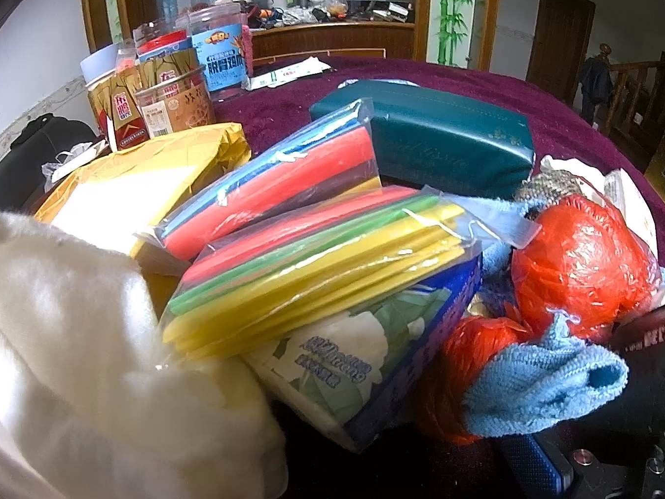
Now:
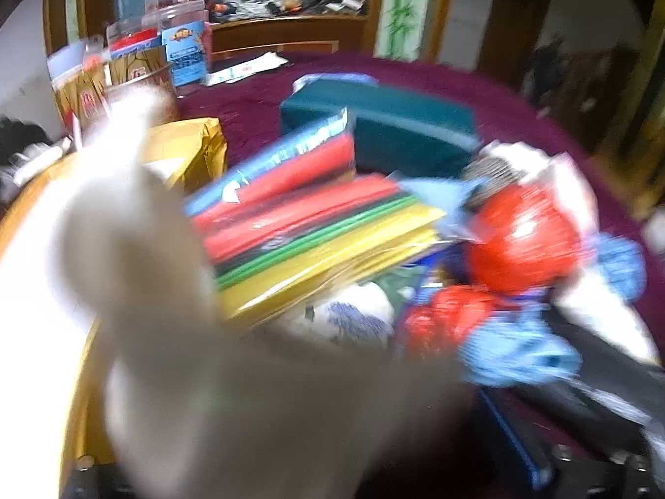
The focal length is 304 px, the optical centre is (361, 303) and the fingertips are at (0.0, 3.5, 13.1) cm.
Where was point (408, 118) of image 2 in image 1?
[454, 126]
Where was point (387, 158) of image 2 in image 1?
[428, 173]
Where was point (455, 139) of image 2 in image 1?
[505, 151]
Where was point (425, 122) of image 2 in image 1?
[473, 132]
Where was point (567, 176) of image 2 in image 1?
[625, 194]
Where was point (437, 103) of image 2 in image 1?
[486, 111]
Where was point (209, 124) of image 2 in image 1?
[231, 130]
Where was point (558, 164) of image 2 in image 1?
[615, 181]
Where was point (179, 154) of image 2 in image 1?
[195, 162]
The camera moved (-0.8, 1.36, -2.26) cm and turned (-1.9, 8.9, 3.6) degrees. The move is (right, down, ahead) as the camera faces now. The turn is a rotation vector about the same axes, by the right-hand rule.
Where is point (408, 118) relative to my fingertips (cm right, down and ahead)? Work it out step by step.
In image 1: (454, 126)
Lens distortion: too large to triangulate
Depth by eye ≈ 16.6 cm
Right of the camera ≈ 3.0 cm
Down from the camera ≈ -11.8 cm
From the fingertips = (right, down, depth) − fingertips = (3.0, -11.8, 16.6) − (0.0, 3.5, 13.1) = (3.0, -15.3, 3.5) cm
Would the fingertips close on that exact spot? no
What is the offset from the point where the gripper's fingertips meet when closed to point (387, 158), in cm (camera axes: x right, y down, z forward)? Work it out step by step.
In image 1: (428, 173)
Lens distortion: too large to triangulate
Depth by eye ≈ 19.7 cm
Right of the camera ≈ 1.8 cm
Down from the camera ≈ -10.2 cm
From the fingertips = (right, down, depth) − fingertips = (1.8, -10.2, 19.7) − (0.0, 3.5, 13.1) = (1.8, -13.7, 6.6) cm
Would the fingertips close on that exact spot? no
